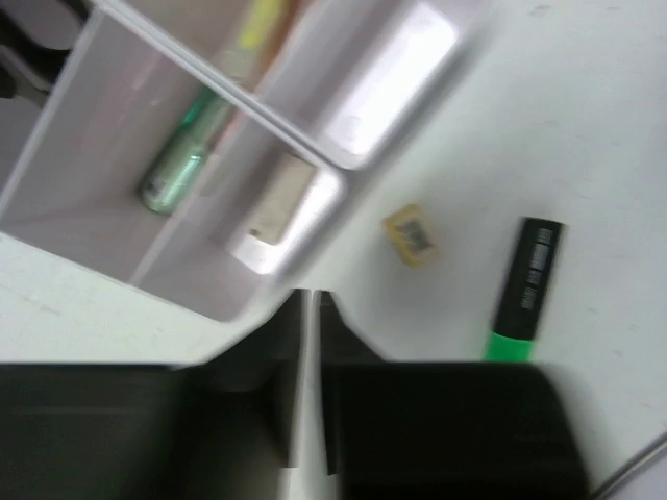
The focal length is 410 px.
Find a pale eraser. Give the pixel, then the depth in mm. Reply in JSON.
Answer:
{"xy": [279, 201], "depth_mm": 242}

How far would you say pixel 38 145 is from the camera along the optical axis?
0.472 feet

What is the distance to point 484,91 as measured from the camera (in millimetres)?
227

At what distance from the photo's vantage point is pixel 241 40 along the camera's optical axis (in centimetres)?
14.9

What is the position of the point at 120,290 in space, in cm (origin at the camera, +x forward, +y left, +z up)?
(28.3, 14.3, -2.5)

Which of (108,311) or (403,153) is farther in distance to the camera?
(108,311)

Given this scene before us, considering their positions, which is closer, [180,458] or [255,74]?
[180,458]

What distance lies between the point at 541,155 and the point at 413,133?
0.074 metres

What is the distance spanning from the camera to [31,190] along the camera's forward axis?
0.518 ft

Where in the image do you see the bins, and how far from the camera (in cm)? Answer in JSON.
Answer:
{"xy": [95, 125], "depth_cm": 16.6}

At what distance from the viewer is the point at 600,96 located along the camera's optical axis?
22.2cm

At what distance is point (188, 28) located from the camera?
17.8cm

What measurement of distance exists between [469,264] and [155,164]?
0.199 meters

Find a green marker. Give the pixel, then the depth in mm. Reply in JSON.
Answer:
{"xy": [178, 168], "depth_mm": 233}

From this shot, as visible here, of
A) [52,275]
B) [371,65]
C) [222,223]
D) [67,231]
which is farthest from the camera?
[52,275]

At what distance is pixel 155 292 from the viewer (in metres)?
0.185

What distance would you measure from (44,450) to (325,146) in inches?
8.27

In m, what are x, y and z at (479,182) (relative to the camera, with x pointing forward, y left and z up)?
(0.240, -0.091, 0.042)

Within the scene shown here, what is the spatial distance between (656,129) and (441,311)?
15.7 cm

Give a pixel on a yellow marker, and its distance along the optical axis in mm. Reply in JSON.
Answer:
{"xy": [255, 31], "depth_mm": 150}

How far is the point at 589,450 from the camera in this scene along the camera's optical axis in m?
0.030
